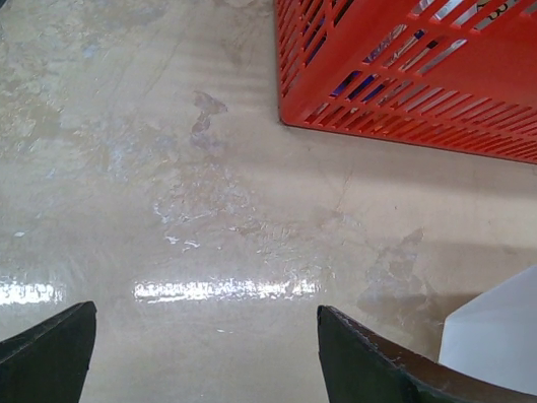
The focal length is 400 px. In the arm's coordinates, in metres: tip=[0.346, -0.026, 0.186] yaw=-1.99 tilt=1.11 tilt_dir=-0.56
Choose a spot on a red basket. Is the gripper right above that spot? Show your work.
Red basket: at (428, 73)
Spot straight below the gripper: (154, 330)
Offset right in the image: about 0.173 m
Offset up in the image: about 0.176 m
Image right, in the arm's axes = (cos(yaw), sin(yaw)) = (cos(-1.99), sin(-1.99)) = (-0.407, -0.913)
Image up, in the arm's axes = (-sin(yaw), cos(yaw)) = (0.913, -0.407)
Move = offset right * image right + offset up * image up = 0.173 * (-0.407, -0.913) + 0.176 * (0.913, -0.407) = (0.090, -0.230) m
New position = tip + move = (0.346, -0.026) + (0.090, -0.230) = (0.436, -0.256) m
Length of the move = sqrt(0.090^2 + (-0.230)^2) = 0.247 m
Lined up (within 0.02 m)? 0.247 >= 0.02, so no
